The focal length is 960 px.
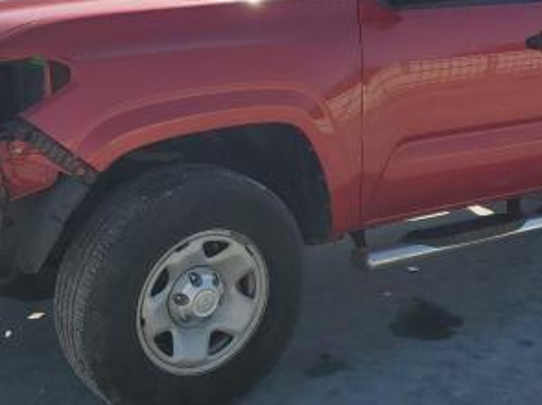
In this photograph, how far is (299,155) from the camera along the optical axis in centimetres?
368

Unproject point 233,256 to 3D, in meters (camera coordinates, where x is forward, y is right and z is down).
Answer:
(3.48, -0.13, 0.19)

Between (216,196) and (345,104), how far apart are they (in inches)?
24.7

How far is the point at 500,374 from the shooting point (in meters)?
3.86

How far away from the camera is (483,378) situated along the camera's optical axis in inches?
151

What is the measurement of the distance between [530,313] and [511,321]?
0.14m

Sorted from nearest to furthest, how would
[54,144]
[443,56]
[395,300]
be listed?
[54,144] < [443,56] < [395,300]

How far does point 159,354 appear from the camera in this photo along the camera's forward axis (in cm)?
338

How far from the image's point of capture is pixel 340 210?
3750 mm

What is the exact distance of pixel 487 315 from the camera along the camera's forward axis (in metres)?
4.48

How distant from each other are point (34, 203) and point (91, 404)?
32.2 inches

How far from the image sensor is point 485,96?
396 cm

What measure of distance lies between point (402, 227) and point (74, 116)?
3.18 m

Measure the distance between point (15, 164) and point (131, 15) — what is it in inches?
23.9

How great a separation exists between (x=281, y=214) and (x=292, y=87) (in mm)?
460

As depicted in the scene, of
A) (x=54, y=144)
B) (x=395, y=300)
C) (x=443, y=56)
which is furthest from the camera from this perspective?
(x=395, y=300)

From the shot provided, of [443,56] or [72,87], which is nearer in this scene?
[72,87]

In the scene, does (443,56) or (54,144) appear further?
(443,56)

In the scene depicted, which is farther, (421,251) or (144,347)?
(421,251)

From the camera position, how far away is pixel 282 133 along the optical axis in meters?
3.64

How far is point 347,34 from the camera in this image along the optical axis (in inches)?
139

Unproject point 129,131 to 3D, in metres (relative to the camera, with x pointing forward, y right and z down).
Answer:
(3.12, -0.45, -0.23)

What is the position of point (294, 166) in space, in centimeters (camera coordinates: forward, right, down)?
(377, 9, -14)
